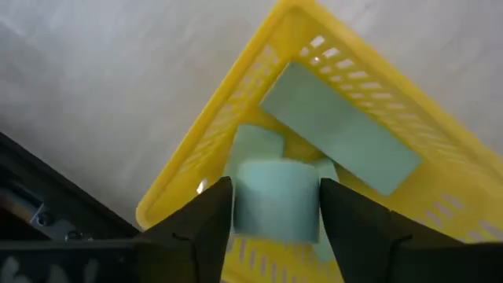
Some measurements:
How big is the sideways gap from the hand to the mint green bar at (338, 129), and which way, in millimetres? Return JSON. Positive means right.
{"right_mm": 30}
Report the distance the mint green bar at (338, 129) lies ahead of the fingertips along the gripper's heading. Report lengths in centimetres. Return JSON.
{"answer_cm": 2.0}
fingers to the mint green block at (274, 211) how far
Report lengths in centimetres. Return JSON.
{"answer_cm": 1.8}
